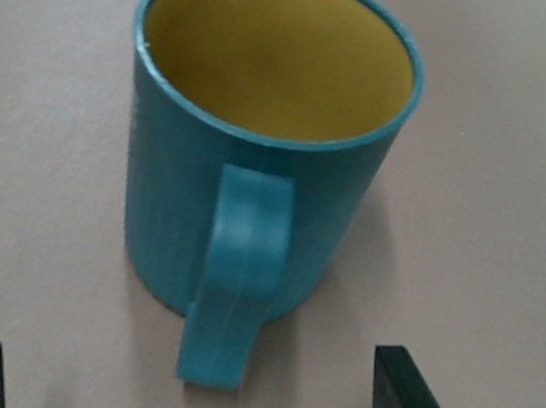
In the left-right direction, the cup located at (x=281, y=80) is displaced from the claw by 2.8 centimetres right.
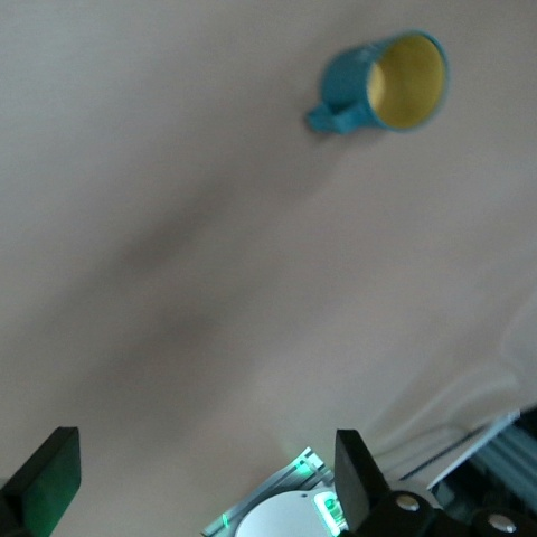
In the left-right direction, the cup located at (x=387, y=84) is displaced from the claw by 16.1 centimetres right.
